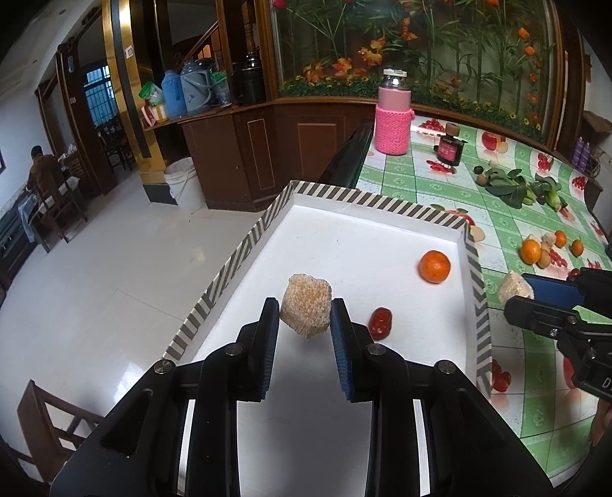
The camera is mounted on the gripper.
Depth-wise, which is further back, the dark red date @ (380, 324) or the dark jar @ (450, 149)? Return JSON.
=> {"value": "dark jar"}
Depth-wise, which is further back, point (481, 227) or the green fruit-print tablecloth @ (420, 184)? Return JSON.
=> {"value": "green fruit-print tablecloth @ (420, 184)"}
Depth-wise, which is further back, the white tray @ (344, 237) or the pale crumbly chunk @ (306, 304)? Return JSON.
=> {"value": "white tray"}
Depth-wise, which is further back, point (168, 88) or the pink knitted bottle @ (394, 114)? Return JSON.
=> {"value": "point (168, 88)"}
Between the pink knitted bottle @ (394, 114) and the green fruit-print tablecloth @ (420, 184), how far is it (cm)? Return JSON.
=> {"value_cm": 15.4}
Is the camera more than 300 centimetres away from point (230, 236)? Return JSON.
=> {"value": false}
